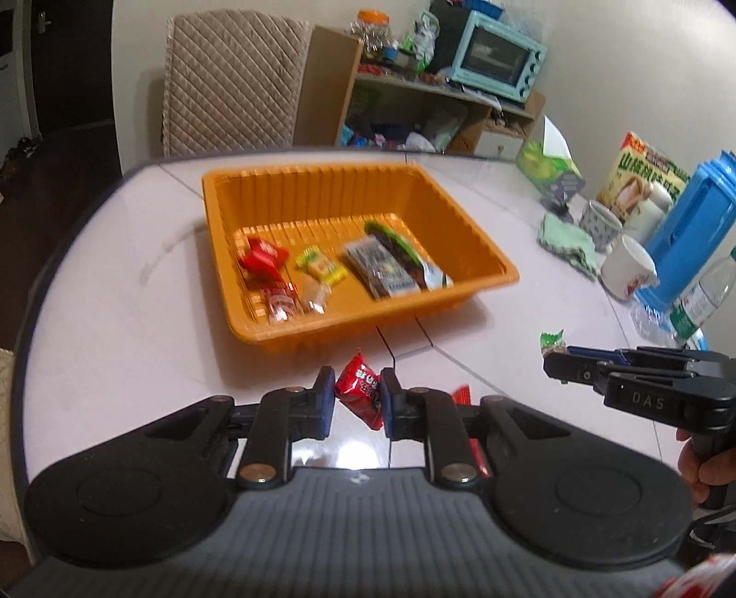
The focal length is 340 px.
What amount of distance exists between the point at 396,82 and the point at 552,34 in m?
0.851

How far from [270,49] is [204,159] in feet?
2.143

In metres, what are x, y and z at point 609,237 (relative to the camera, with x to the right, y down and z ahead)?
(0.491, -0.106, 0.540)

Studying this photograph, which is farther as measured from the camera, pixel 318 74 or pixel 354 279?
pixel 318 74

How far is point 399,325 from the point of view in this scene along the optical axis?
0.333 meters

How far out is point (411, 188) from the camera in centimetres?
43.1

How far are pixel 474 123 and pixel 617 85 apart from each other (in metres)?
0.626

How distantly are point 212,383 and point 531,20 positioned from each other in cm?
166.9

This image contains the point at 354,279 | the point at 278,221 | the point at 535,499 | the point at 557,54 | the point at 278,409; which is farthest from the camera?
the point at 557,54

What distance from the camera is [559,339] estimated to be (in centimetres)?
23.0

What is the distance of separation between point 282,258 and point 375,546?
31.4 cm

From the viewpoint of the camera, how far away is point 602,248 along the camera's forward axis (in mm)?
563

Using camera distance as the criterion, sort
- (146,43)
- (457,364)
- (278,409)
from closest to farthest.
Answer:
1. (278,409)
2. (457,364)
3. (146,43)

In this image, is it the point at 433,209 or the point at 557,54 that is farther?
the point at 557,54

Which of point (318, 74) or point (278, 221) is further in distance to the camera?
point (318, 74)

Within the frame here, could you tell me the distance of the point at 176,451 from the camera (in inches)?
2.42

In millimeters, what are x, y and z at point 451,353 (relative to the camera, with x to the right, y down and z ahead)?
(90, 61, 325)

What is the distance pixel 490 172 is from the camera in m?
0.675

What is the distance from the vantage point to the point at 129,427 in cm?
20.2

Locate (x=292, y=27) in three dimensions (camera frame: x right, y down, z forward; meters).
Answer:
(-0.204, -0.802, 0.802)

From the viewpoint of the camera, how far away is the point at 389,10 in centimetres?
100.6

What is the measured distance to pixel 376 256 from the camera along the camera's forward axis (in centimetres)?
35.0

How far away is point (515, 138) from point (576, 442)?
1534mm
